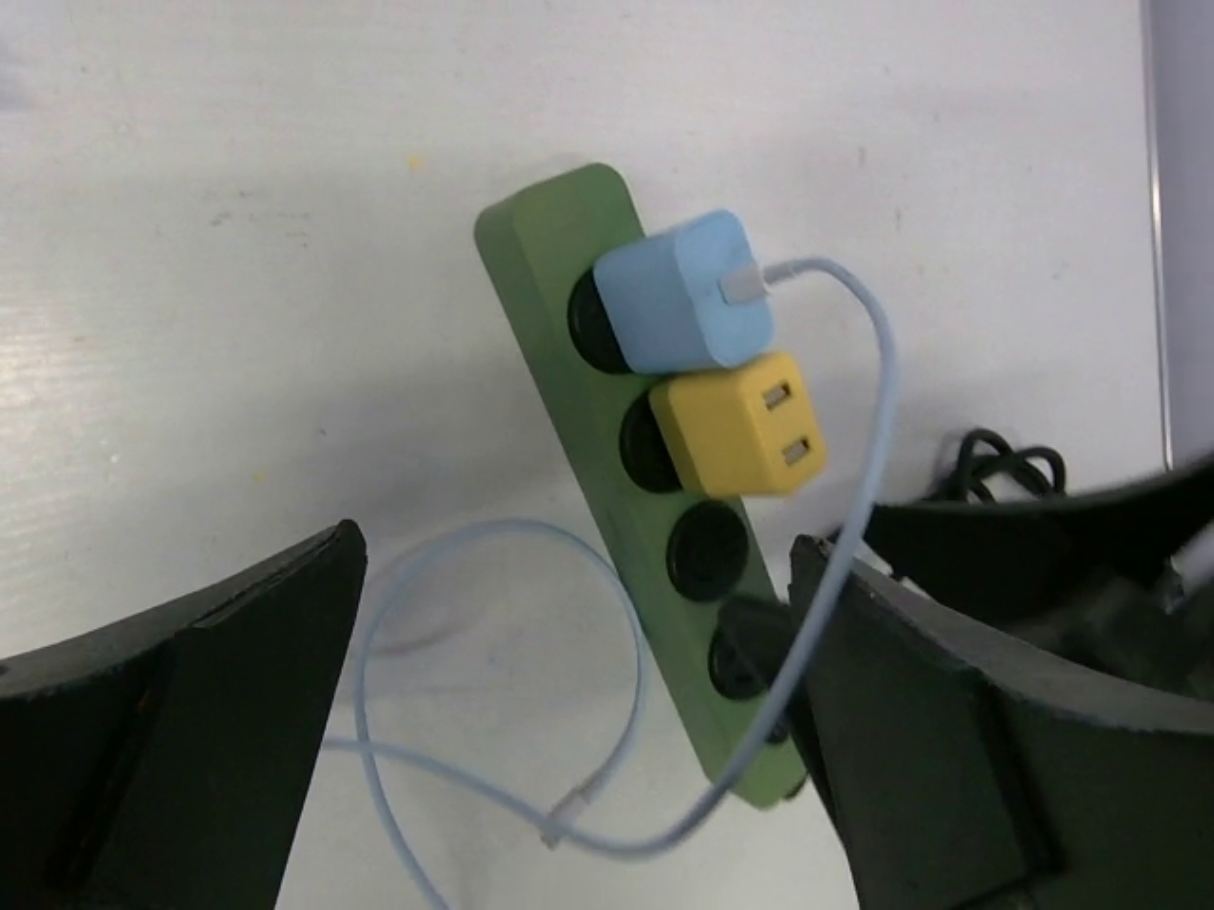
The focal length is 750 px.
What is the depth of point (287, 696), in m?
0.115
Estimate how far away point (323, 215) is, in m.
0.222
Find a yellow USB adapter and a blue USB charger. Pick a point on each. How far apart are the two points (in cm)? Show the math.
Yellow USB adapter: pixel (731, 433), depth ≈ 21.9 cm
Blue USB charger: pixel (674, 292), depth ≈ 21.1 cm
Difference across the image ≈ 4.3 cm
Depth difference = 21.9 - 21.1 = 0.8 cm
Distance = √(difference across the image² + depth difference²) = √(4.3² + 0.8²) = 4.4 cm
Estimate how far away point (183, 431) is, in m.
0.205
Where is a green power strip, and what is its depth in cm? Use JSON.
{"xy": [541, 266], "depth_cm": 23.1}
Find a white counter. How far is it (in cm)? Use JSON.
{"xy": [230, 228], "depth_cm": 20.9}
